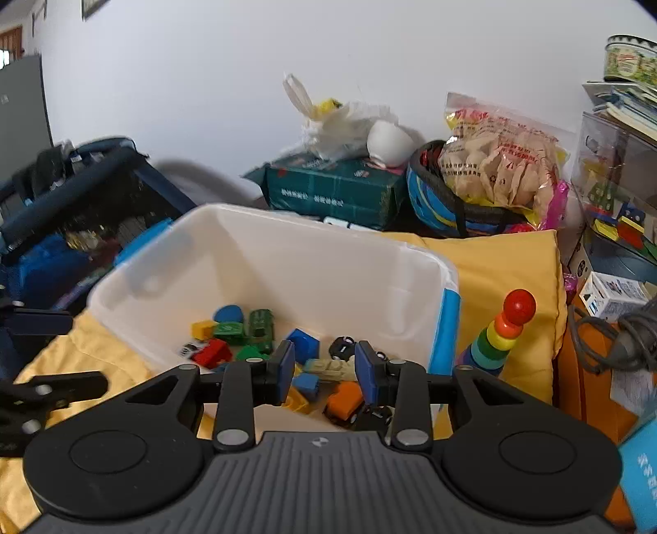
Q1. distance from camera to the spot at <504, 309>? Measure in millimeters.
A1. 231 millimeters.

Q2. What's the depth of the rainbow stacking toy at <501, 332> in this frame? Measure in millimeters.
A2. 237 millimeters.

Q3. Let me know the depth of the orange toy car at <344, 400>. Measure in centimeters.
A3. 25.1 centimeters.

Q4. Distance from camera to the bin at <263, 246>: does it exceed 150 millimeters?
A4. Yes.

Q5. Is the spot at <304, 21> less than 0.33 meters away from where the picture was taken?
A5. No.

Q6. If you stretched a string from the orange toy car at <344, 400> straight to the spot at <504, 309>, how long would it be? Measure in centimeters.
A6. 15.9 centimeters.

